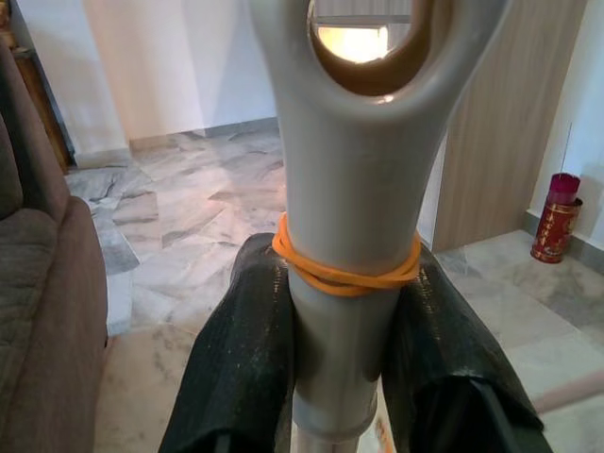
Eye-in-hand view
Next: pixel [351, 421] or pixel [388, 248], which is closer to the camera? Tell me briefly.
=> Pixel [388, 248], it seems.
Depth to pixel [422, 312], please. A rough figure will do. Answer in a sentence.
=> The depth is 6cm.
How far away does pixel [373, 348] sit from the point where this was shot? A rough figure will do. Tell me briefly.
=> Somewhere near 7cm.
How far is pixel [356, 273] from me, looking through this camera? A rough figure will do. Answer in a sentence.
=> It's about 6cm away.
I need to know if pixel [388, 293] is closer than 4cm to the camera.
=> No
